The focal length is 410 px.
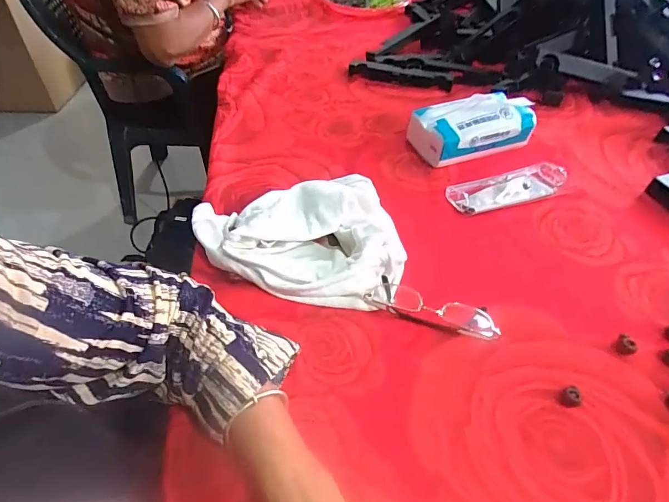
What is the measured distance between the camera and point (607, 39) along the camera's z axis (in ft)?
2.391

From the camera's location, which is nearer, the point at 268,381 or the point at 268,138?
the point at 268,381

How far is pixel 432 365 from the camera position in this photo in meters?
0.400

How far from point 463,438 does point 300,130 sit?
50.4 cm

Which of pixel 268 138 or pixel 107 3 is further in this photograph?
pixel 107 3

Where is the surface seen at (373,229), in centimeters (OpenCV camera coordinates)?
(4.0, -2.3, 44.4)

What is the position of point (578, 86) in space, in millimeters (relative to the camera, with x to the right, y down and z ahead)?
(406, -277, 720)

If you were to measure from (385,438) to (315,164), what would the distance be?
1.270ft

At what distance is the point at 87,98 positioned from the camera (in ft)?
4.959

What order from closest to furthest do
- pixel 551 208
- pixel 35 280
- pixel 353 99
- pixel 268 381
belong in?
1. pixel 35 280
2. pixel 268 381
3. pixel 551 208
4. pixel 353 99

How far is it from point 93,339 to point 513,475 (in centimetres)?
32.8

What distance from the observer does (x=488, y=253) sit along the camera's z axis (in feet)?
1.631

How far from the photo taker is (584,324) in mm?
431

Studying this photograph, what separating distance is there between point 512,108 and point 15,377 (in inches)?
24.59

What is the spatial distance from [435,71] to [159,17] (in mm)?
520

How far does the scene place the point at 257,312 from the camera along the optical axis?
42.8 cm

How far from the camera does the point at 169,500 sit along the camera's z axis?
0.309 meters

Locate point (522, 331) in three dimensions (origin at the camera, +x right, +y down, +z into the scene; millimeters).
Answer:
(184, 80, 426)

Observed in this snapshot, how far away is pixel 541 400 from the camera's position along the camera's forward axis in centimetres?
38.0

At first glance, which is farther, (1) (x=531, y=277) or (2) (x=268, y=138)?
(2) (x=268, y=138)

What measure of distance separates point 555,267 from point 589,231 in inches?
3.08

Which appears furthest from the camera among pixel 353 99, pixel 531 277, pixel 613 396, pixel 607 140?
pixel 353 99

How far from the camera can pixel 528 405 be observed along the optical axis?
377mm
